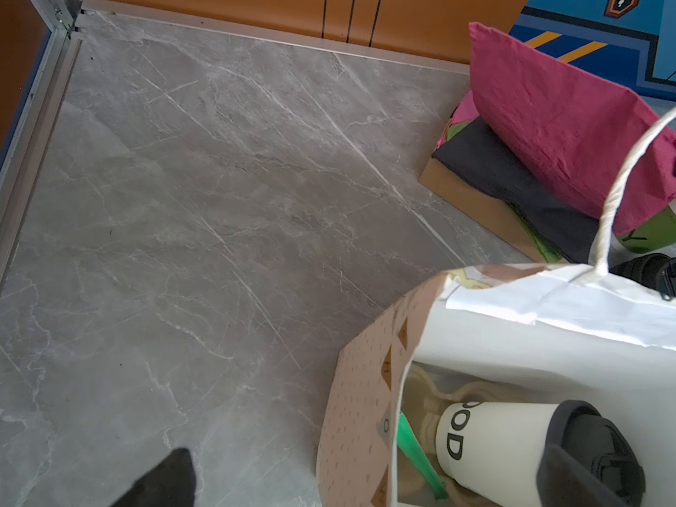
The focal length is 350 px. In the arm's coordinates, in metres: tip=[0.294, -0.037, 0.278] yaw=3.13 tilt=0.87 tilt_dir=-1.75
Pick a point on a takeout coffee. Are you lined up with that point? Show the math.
Takeout coffee: at (497, 446)
Going straight down, the gripper lands at: (309, 434)
Gap right in the image ≈ 0.132 m
Gap up in the image ≈ -0.006 m
Image right, in the arm's axes = (cos(yaw), sin(yaw)) = (cos(3.13), sin(3.13)) = (-1.000, 0.012)
Image up, in the arm's axes = (-sin(yaw), cos(yaw)) = (-0.012, -1.000)
Move = gap right × image right + gap up × image up = 0.132 × (-1.000, 0.012) + (-0.006) × (-0.012, -1.000) = (-0.132, 0.008) m
New position = tip + move = (0.294, -0.037) + (-0.132, 0.008) = (0.162, -0.029) m
Length of the move = √((-0.132)² + 0.008²) = 0.132 m
Lined up (within 0.02 m)? 0.132 ≥ 0.02, so no
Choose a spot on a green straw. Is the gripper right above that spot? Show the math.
Green straw: at (416, 459)
Going straight down, the gripper lands at: (309, 434)
Gap right in the image ≈ 0.088 m
Gap up in the image ≈ -0.018 m
Image right, in the arm's axes = (cos(yaw), sin(yaw)) = (cos(3.13), sin(3.13)) = (-1.000, 0.012)
Image up, in the arm's axes = (-sin(yaw), cos(yaw)) = (-0.012, -1.000)
Move = gap right × image right + gap up × image up = 0.088 × (-1.000, 0.012) + (-0.018) × (-0.012, -1.000) = (-0.088, 0.019) m
New position = tip + move = (0.294, -0.037) + (-0.088, 0.019) = (0.206, -0.018) m
Length of the move = √((-0.088)² + 0.019²) = 0.090 m
Lined up (within 0.02 m)? 0.090 ≥ 0.02, so no
